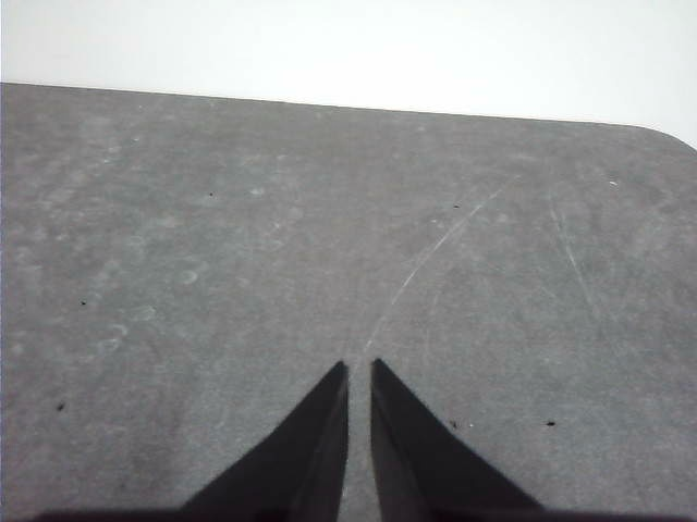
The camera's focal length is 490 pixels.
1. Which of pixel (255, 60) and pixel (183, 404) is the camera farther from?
Pixel (255, 60) is deeper.
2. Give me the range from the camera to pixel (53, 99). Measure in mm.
604 millimetres or so.
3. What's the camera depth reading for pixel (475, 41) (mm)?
About 632 millimetres.
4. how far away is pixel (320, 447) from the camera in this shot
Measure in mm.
82 millimetres from the camera.
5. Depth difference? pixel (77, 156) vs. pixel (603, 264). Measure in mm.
Estimated 81 millimetres.
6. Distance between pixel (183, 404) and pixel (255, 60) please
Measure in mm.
~515 millimetres
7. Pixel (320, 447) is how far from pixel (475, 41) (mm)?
approx 651 millimetres
